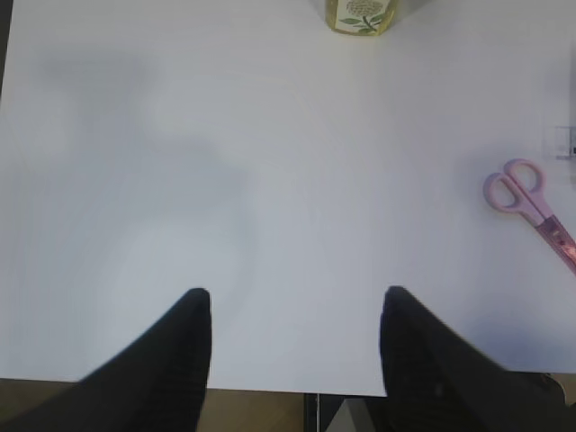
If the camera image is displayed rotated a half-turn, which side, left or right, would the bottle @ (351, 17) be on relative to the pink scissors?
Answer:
Right
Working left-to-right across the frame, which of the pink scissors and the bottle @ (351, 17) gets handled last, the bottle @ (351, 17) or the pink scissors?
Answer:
The pink scissors
